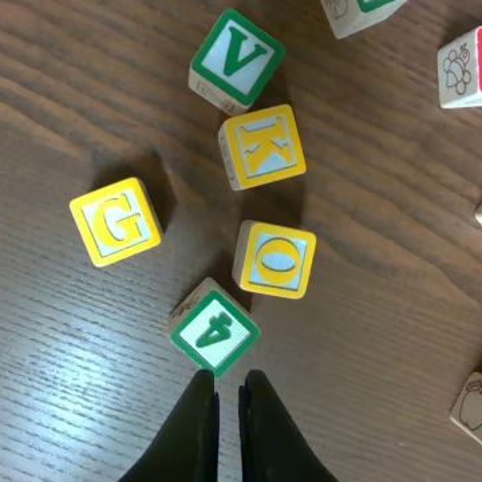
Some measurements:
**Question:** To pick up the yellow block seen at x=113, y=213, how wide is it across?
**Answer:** 1.2 inches

